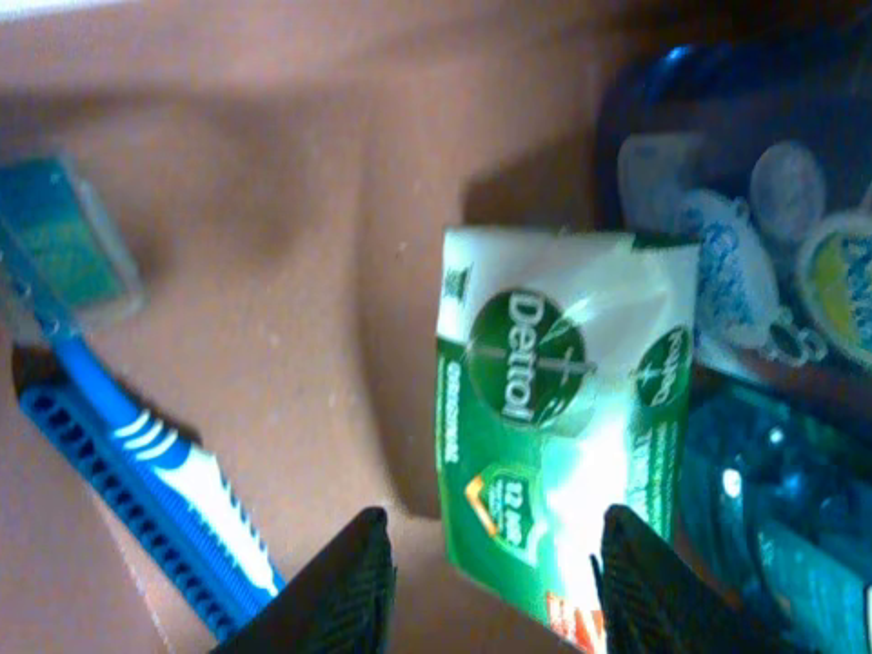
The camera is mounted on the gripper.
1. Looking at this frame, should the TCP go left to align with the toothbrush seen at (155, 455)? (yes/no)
yes
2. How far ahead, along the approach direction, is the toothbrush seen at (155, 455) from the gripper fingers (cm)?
3.3 cm
